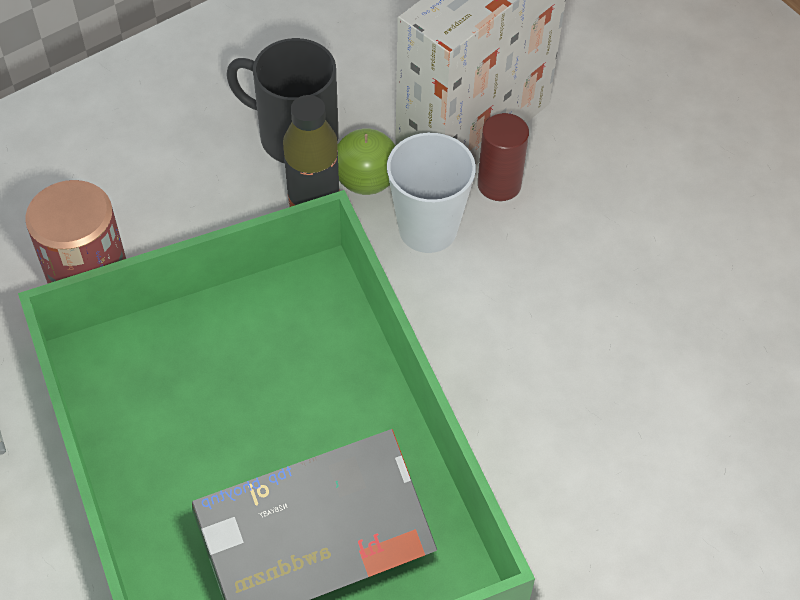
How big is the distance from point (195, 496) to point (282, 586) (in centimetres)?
14.8

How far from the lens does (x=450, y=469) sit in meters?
1.141

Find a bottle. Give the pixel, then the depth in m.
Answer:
[310, 152], 1.197 m

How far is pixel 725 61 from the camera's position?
141.6cm

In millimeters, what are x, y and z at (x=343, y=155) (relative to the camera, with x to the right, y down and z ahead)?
(-53, -137, 1275)

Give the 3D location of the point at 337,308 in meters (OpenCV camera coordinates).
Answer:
(-0.057, 0.008, 1.238)

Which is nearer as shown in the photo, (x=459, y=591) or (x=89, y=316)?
(x=459, y=591)

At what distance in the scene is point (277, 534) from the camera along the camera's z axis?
1031mm

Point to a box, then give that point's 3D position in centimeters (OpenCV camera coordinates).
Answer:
(315, 524), at (-6.5, 17.3, 103.7)

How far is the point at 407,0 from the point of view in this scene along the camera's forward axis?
1.459 m

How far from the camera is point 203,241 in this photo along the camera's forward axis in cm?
118.9

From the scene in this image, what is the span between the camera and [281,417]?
117.6 cm

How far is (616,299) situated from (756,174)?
213 mm

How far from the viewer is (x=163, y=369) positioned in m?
1.201

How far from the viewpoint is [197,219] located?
4.248 ft

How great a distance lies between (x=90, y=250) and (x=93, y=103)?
0.888ft

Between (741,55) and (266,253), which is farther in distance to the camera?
(741,55)

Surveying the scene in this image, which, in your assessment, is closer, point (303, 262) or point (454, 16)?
point (454, 16)

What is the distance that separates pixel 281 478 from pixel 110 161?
0.445 metres
